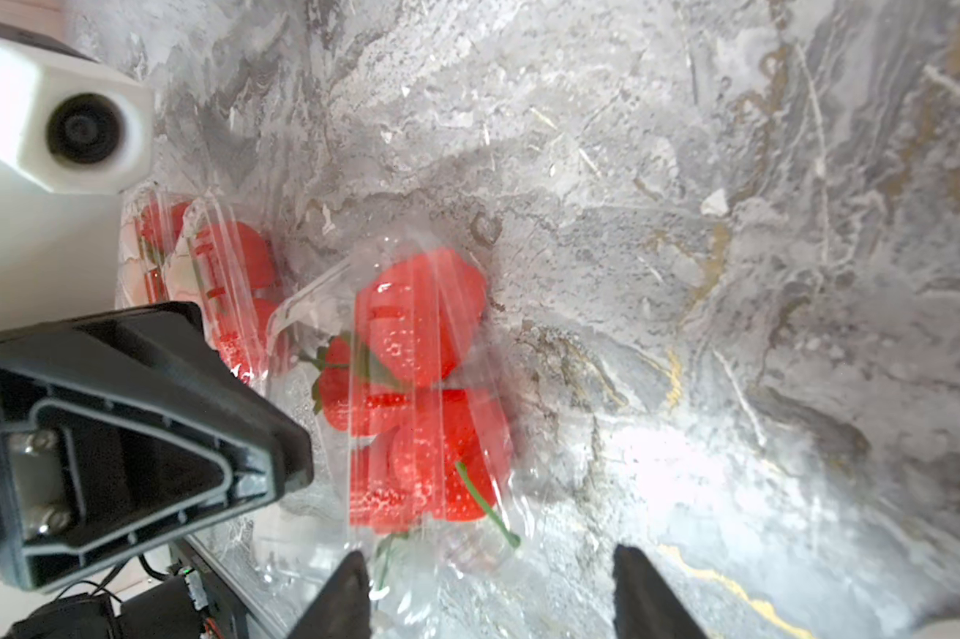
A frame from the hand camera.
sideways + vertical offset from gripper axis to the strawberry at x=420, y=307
Correction is 26 mm to the left and 16 mm up.
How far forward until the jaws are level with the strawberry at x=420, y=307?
The strawberry at x=420, y=307 is 75 mm ahead.
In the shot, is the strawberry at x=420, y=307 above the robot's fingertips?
Yes.
